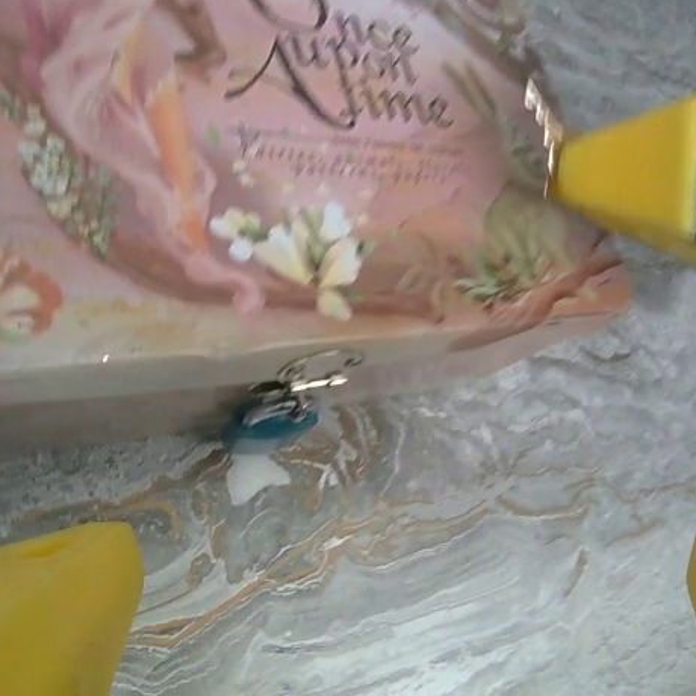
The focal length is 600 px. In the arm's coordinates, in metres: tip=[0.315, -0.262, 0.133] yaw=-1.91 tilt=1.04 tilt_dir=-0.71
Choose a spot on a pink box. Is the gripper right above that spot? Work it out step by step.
Pink box: pixel (217, 197)
Spot straight below the gripper: (219, 600)
Offset right in the image ≈ -0.035 m
Offset up in the image ≈ 0.078 m
Image right, in the arm's axes = (cos(yaw), sin(yaw)) = (cos(-1.91), sin(-1.91)) = (-0.333, -0.943)
Image up, in the arm's axes = (-sin(yaw), cos(yaw)) = (0.943, -0.333)
Move = offset right × image right + offset up × image up = -0.035 × (-0.333, -0.943) + 0.078 × (0.943, -0.333) = (0.085, 0.007) m
Goal = tip + move = (0.315, -0.262) + (0.085, 0.007) = (0.400, -0.255) m
Length of the move = √(0.085² + 0.007²) = 0.085 m
Lined up (within 0.02 m)? 0.085 ≥ 0.02, so no
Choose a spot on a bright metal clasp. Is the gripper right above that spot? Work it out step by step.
Bright metal clasp: pixel (306, 377)
Spot straight below the gripper: (219, 600)
Offset right in the image ≈ -0.004 m
Offset up in the image ≈ 0.045 m
Image right, in the arm's axes = (cos(yaw), sin(yaw)) = (cos(-1.91), sin(-1.91)) = (-0.333, -0.943)
Image up, in the arm's axes = (-sin(yaw), cos(yaw)) = (0.943, -0.333)
Move = offset right × image right + offset up × image up = -0.004 × (-0.333, -0.943) + 0.045 × (0.943, -0.333) = (0.044, -0.011) m
Goal = tip + move = (0.315, -0.262) + (0.044, -0.011) = (0.359, -0.273) m
Length of the move = √(0.044² + (-0.011)²) = 0.045 m
Lined up (within 0.02 m)? 0.045 ≥ 0.02, so no
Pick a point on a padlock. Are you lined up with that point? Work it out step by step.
Padlock: pixel (276, 422)
Spot straight below the gripper: (219, 600)
Offset right in the image ≈ -0.001 m
Offset up in the image ≈ 0.044 m
Image right, in the arm's axes = (cos(yaw), sin(yaw)) = (cos(-1.91), sin(-1.91)) = (-0.333, -0.943)
Image up, in the arm's axes = (-sin(yaw), cos(yaw)) = (0.943, -0.333)
Move = offset right × image right + offset up × image up = -0.001 × (-0.333, -0.943) + 0.044 × (0.943, -0.333) = (0.042, -0.014) m
Goal = tip + move = (0.315, -0.262) + (0.042, -0.014) = (0.357, -0.276) m
Length of the move = √(0.042² + (-0.014)²) = 0.044 m
Lined up (within 0.02 m)? 0.044 ≥ 0.02, so no
